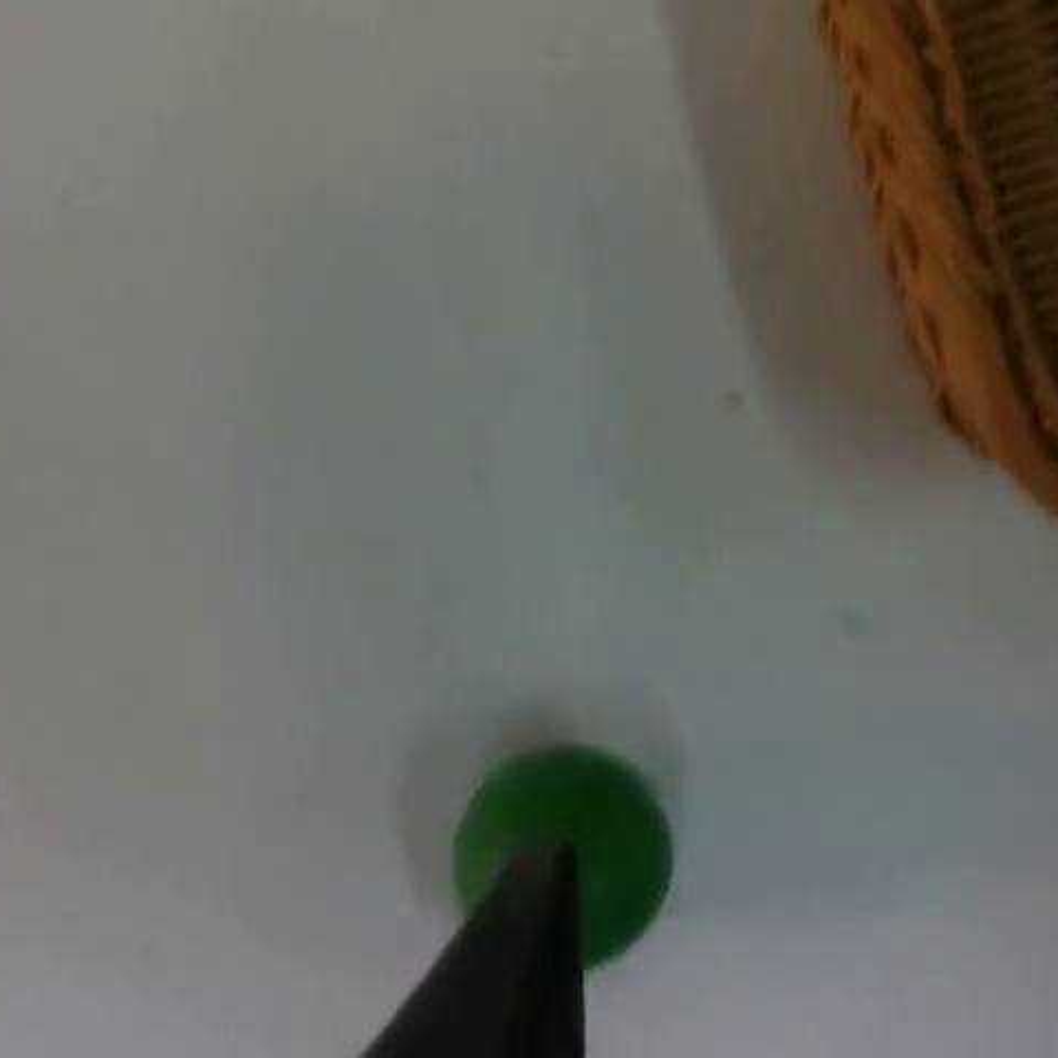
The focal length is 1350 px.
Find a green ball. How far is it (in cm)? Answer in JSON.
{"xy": [560, 794], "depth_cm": 26.5}
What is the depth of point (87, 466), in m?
0.29
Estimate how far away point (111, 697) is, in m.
0.28
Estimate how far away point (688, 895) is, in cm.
30.6
